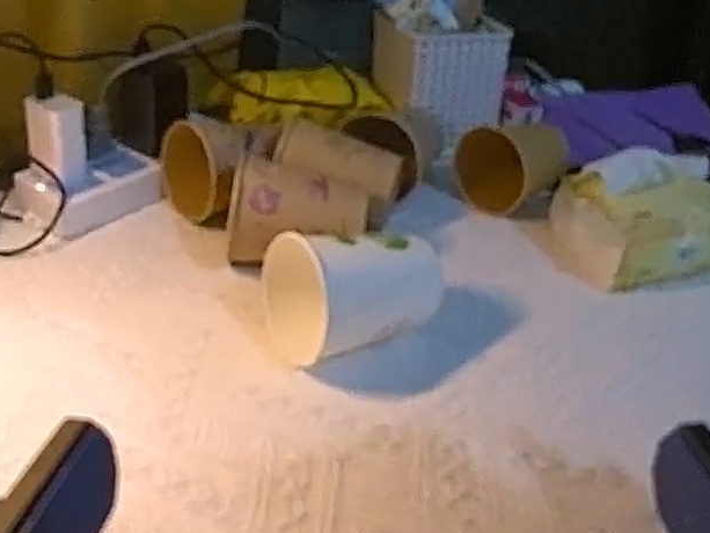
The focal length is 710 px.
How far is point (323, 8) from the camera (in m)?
0.689
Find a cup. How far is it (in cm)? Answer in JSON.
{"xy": [336, 292], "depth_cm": 34.6}
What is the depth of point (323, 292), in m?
0.343
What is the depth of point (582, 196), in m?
0.480
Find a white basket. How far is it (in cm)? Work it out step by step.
Pixel: (445, 73)
Endpoints: (373, 77), (503, 84)
Size in pixels = √((503 - 373)² + (84 - 77)²) = 130 px
True size ≈ 11.5 cm
Depth = focal length × true size / size in pixels = 710 × 11.5 / 130 = 62.8 cm
